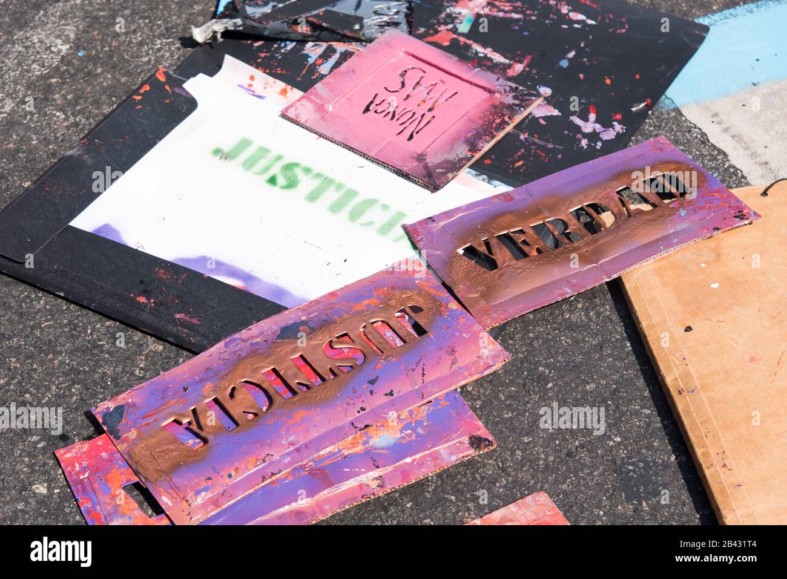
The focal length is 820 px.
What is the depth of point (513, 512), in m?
2.391
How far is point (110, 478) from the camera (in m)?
2.367
